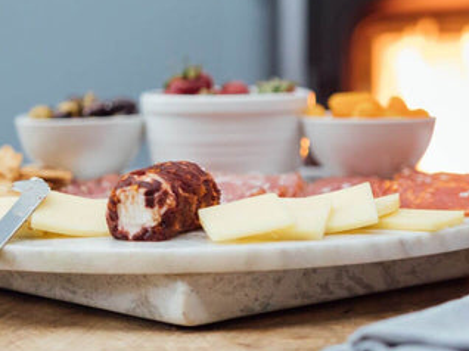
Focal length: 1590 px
Tell me how far into the scene the cured meat log at pixel (x=160, y=201) sits, measured from the camera. [centimeters] Number only. 86.8
For this image, determine the depth of the white ceramic bowl at pixel (x=226, y=129). [centimeters] Number only. 117.9
How far from the camera would you say the point at (x=227, y=263) is? [centimeters] Number only. 84.7
Which one is deeper in the image, the point at (x=317, y=247) or the point at (x=244, y=136)? point at (x=244, y=136)
Distance of the point at (x=398, y=114) from the lens? [centimeters] Number only. 116.3
